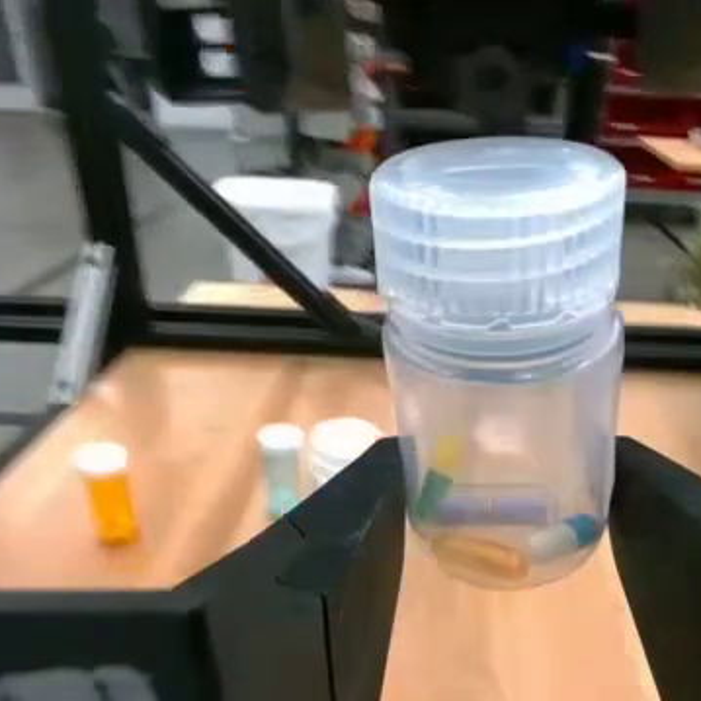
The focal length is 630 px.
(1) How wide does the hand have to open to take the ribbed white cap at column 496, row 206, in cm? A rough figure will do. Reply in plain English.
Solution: The ribbed white cap at column 496, row 206 is roughly 3 cm across.
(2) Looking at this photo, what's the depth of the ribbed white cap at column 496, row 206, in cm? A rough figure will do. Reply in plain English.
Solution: From the lens, the ribbed white cap at column 496, row 206 is about 8 cm away.
